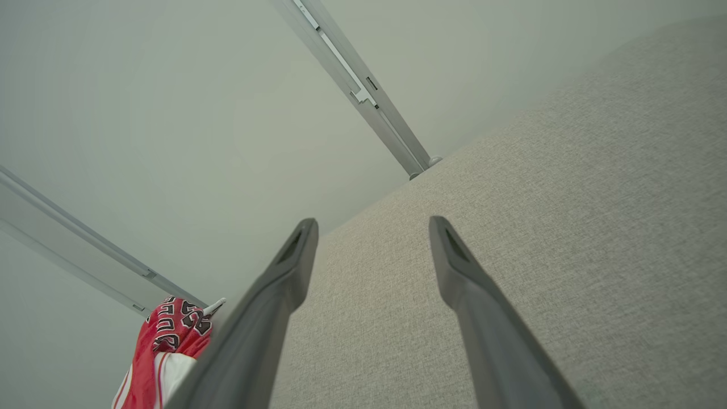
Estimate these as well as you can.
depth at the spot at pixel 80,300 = 84.5 cm
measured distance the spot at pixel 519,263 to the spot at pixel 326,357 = 20.3 cm
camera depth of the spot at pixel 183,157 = 76.9 cm
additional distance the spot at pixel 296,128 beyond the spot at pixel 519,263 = 48.9 cm
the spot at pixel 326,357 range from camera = 28.2 cm
